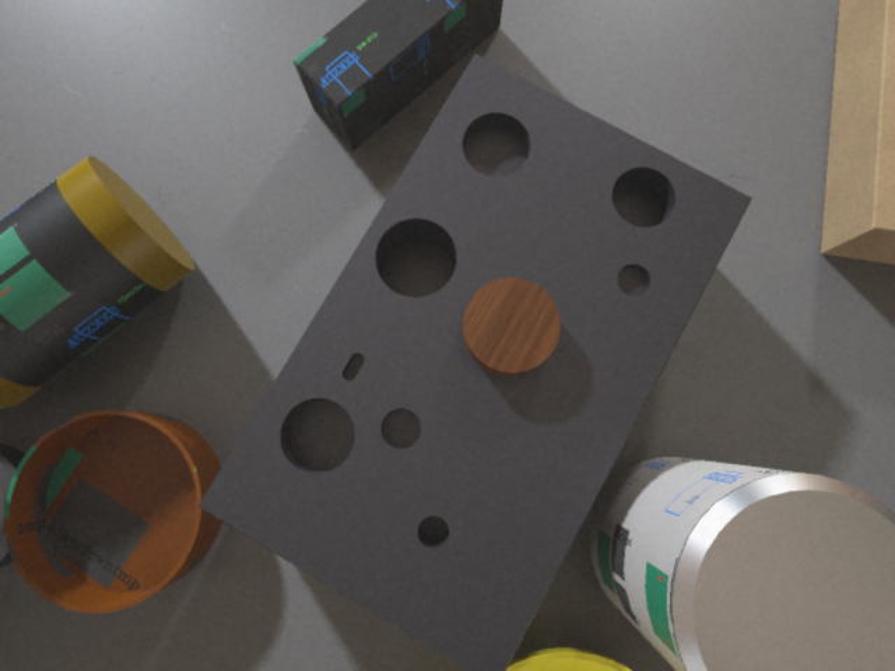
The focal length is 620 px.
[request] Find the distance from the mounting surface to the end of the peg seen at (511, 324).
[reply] 1.2cm
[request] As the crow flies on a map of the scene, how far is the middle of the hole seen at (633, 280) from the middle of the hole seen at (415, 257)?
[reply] 8.2cm
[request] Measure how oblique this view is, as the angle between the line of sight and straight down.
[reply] 9°
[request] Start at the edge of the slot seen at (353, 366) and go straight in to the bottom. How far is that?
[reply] 0.6cm
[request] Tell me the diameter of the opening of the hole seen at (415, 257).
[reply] 3.1cm
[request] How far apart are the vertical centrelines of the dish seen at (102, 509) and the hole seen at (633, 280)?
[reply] 22.6cm
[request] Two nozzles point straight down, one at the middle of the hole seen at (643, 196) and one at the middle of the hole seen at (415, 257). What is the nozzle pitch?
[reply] 9.0cm
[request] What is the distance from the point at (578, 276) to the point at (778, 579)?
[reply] 11.7cm
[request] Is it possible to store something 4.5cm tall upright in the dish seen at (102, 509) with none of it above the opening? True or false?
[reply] false
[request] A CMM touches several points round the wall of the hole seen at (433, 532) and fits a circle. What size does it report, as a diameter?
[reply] 1.1cm
